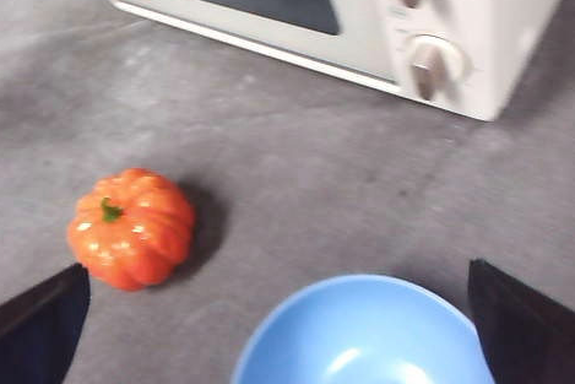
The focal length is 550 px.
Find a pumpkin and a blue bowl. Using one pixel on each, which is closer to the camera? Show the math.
Pumpkin: pixel (130, 227), depth: about 35.8 cm
Blue bowl: pixel (362, 357), depth: about 31.5 cm
Comparison: 31.5 < 35.8
Closer to the camera: blue bowl
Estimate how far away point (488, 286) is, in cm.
11.0
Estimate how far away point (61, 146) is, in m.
0.493
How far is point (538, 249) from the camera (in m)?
0.320
